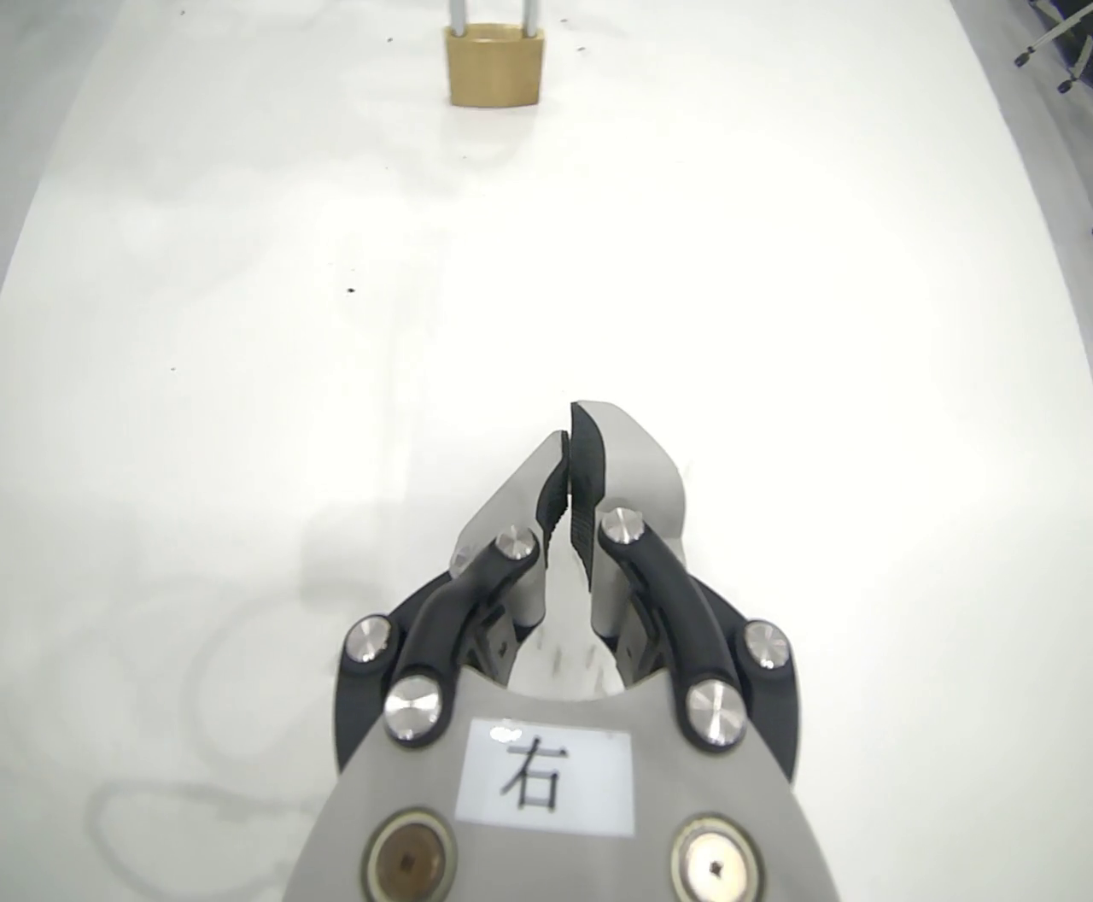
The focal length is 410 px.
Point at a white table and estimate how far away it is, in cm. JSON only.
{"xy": [768, 256], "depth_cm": 20.8}
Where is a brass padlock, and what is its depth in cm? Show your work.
Position in the image: (495, 69)
Opposite edges: (447, 54), (543, 54)
Size in pixels = 543 - 447 = 96 px
True size ≈ 4.6 cm
Depth = focal length * true size / size in pixels = 410 * 4.6 / 96 = 19.6 cm
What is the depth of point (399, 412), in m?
0.164
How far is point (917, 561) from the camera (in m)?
0.178
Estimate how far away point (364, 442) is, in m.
0.159
